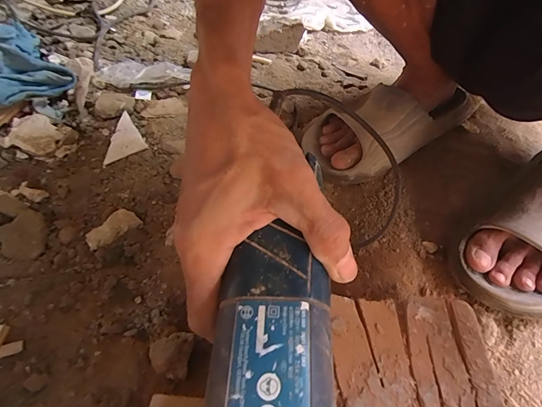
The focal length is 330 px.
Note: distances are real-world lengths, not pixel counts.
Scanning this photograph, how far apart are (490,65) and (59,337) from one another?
508 mm

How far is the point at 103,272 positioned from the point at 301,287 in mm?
264

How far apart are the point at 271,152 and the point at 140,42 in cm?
59.8

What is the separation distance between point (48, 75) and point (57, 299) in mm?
322

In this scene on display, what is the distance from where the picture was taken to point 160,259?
0.36m

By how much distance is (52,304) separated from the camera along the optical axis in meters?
0.33

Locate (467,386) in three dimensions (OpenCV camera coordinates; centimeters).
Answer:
(14.2, 13.1, 22.7)

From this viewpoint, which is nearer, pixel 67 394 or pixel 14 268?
pixel 67 394

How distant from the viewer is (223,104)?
0.18 meters

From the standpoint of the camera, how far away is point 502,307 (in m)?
0.31

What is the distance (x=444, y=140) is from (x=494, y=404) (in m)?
0.38

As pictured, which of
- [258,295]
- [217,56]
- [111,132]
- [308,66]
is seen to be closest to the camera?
[258,295]

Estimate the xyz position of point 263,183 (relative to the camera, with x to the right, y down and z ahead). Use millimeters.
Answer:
(-3, -11, 180)

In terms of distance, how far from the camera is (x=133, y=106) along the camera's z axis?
51.0 centimetres

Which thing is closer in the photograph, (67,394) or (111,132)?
(67,394)

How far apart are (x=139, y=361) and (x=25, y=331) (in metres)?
0.11

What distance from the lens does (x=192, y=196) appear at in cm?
17.6

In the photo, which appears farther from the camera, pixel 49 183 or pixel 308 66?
pixel 308 66

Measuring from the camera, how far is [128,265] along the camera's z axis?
36.0 centimetres

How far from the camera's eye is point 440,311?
0.26m

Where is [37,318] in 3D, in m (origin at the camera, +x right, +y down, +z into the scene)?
(-0.215, 0.106, 0.324)

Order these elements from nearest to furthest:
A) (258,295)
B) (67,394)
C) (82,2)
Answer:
(258,295) < (67,394) < (82,2)

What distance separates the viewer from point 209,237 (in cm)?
17.1
